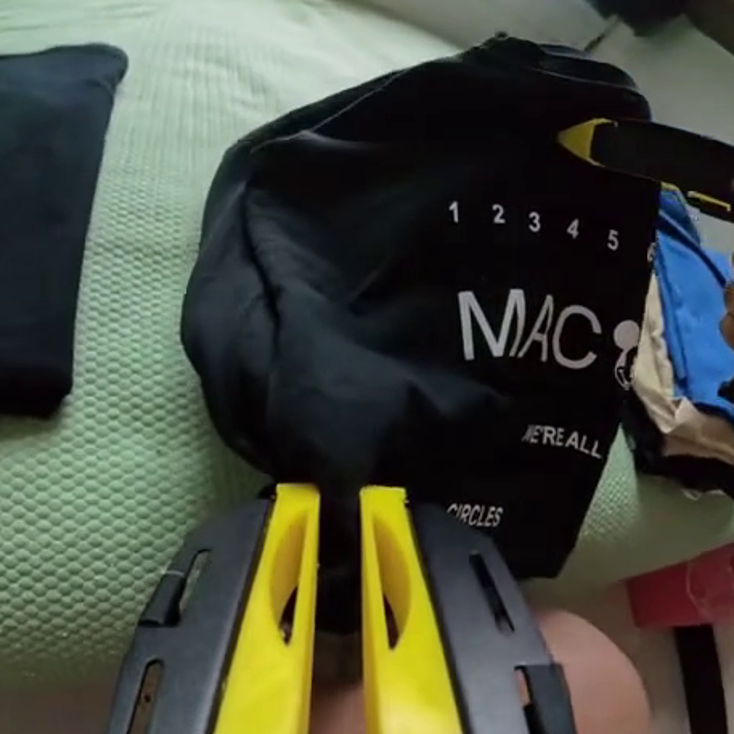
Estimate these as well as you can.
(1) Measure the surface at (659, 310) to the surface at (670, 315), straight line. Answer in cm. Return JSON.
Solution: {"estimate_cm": 1.7}
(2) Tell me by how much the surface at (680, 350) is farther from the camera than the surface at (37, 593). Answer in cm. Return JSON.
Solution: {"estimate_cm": 30.9}
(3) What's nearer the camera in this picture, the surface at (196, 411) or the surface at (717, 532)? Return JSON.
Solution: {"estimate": "surface at (196, 411)"}
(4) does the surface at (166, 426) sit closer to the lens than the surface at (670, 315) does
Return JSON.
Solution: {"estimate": true}
